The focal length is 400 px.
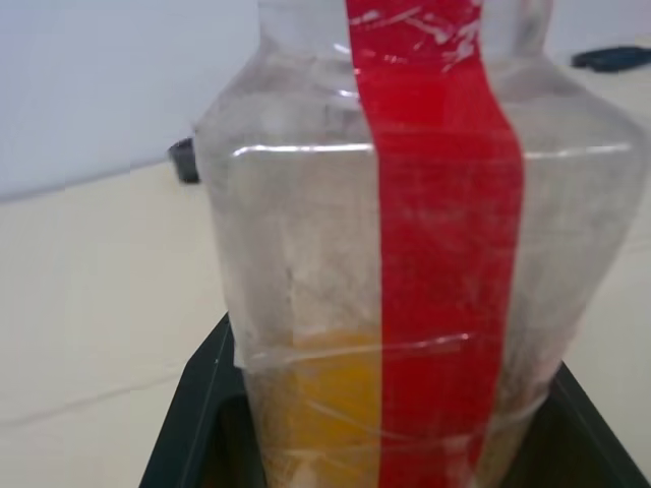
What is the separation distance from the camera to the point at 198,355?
7.5 centimetres

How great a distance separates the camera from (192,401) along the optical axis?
6.4 centimetres

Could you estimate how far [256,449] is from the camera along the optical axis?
6.5 cm

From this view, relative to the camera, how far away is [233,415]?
6.2cm

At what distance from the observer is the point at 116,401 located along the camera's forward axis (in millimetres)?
184

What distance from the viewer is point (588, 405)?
0.213ft

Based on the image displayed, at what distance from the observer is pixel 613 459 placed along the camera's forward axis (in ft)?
0.191

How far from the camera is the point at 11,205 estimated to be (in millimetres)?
433
